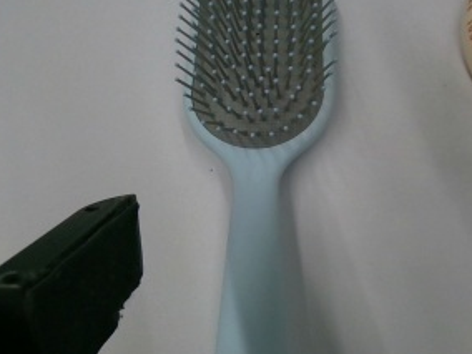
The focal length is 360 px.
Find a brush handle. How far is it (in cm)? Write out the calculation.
Pixel: (253, 333)
Edge pixels: (225, 273), (283, 273)
Span in pixels = 283 - 225 = 58 px
Physical span ≈ 2.4 cm
Distance = focal length * physical span / span in pixels = 360 * 2.4 / 58 = 14.9 cm
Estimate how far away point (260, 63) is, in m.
0.161
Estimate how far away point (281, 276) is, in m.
0.154
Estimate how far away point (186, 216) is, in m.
0.172
